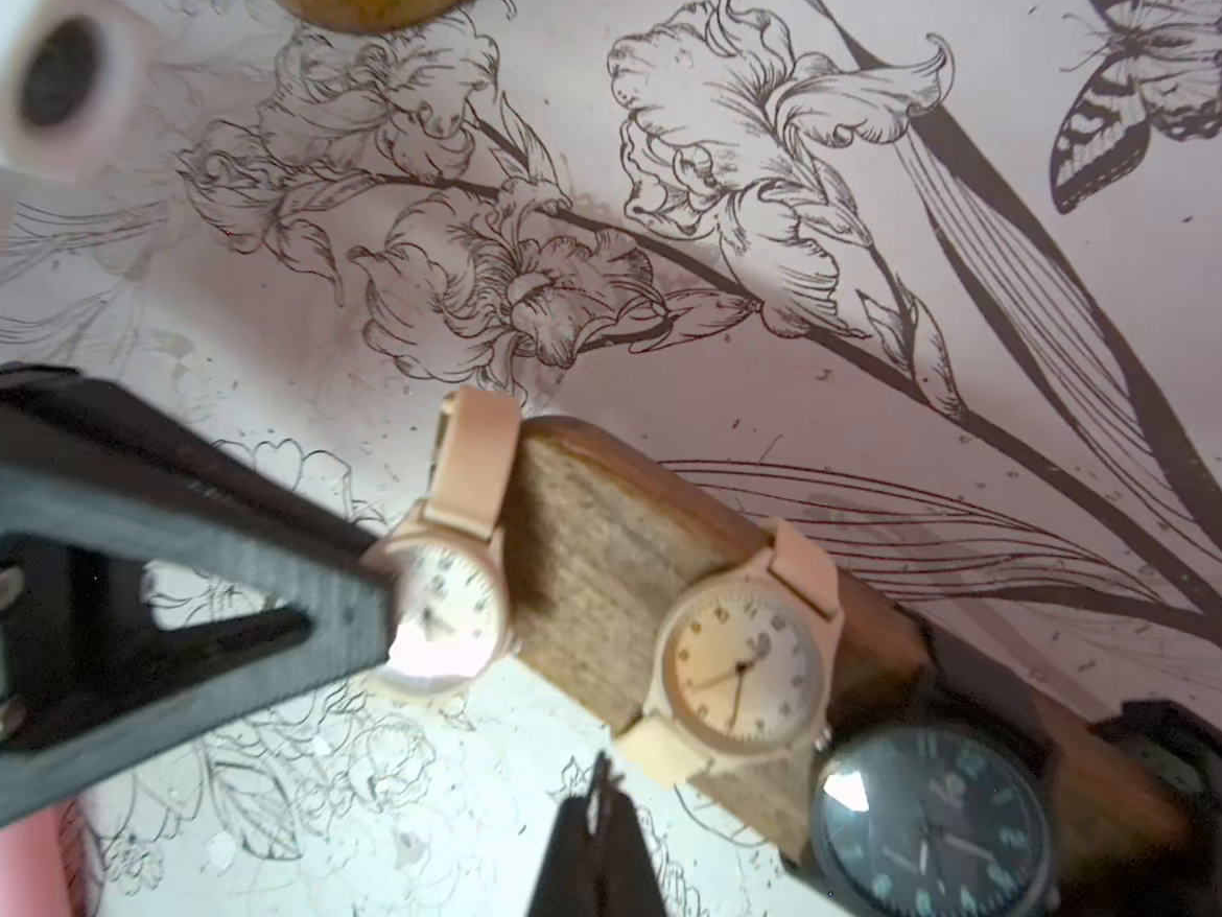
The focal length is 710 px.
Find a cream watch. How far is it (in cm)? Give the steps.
Location: (738, 695)
Opposite edges: (661, 627), (829, 695)
Size in pixels = √((829 - 661)² + (695 - 627)²) = 181 px
Actual size ≈ 3.1 cm
Depth = focal length × actual size / size in pixels = 710 × 3.1 / 181 = 12.2 cm
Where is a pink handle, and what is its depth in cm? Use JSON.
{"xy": [15, 860], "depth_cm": 24.2}
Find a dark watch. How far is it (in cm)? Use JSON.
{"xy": [934, 829], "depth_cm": 12.4}
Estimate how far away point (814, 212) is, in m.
0.226
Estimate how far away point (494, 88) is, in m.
0.252
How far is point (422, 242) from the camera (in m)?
0.254
